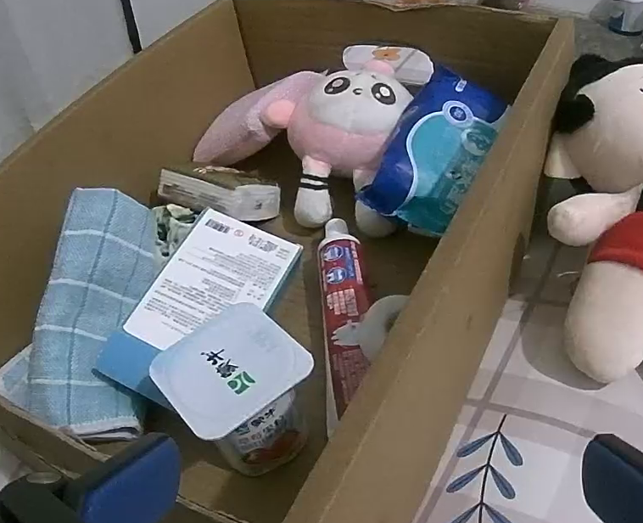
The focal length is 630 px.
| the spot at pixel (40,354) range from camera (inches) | 11.9 |
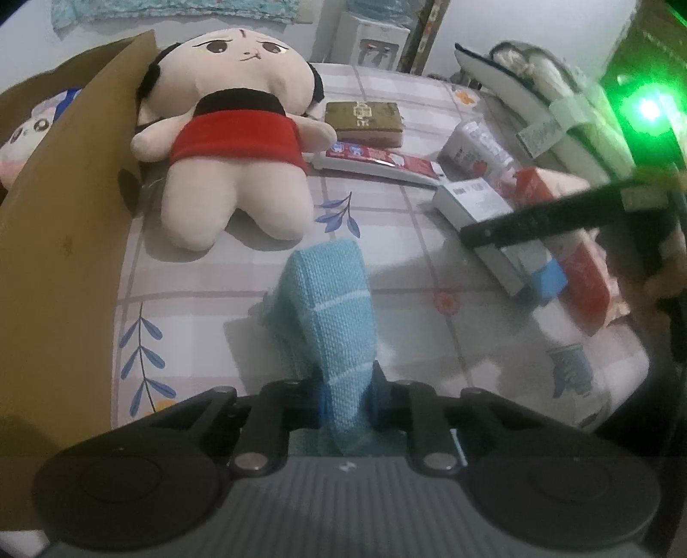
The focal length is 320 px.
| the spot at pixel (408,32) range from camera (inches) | 40.8 |
